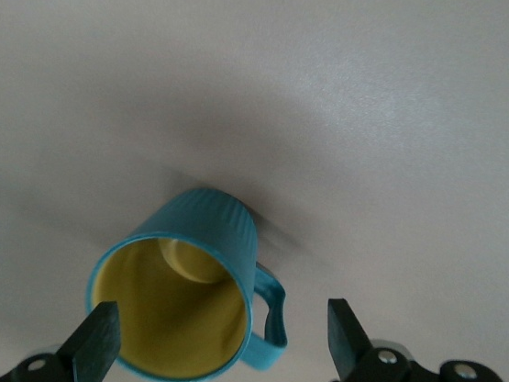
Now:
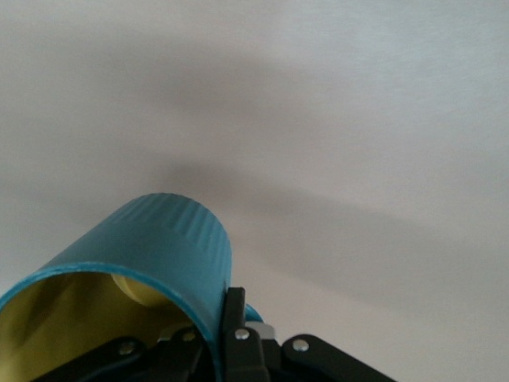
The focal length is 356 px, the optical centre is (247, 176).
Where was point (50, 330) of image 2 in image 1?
moved
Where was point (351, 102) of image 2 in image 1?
[176, 58]
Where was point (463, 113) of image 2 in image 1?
[288, 95]
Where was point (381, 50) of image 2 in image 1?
[211, 8]
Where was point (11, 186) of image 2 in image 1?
out of view
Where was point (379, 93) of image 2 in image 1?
[205, 54]
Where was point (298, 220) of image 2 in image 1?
[107, 183]
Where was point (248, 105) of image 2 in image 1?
[68, 38]
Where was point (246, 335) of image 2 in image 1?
on the gripper
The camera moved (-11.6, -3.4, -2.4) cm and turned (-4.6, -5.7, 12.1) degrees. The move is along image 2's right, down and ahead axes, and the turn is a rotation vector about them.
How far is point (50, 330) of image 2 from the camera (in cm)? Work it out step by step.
In image 1: it moved, so can't triangulate
Depth ≈ 14.6 cm
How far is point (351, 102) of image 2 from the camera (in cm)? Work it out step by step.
In image 1: (176, 58)
Lens distortion: small
With the camera's turn undone = (176, 58) rotated by (4.6, 5.7, -12.1) degrees = (184, 42)
Parallax in x = 184 − 351 = -167 px
Pixels from centre = 184 − 247 = -63 px
Depth = (focal length × move right − pixels from centre × move ahead) / parallax = (356 × (-11.6) − (-63) × (-2.4)) / (-167) = (-4129.6 − 151.2) / (-167) = -4280.8 / (-167) = 25.6 cm
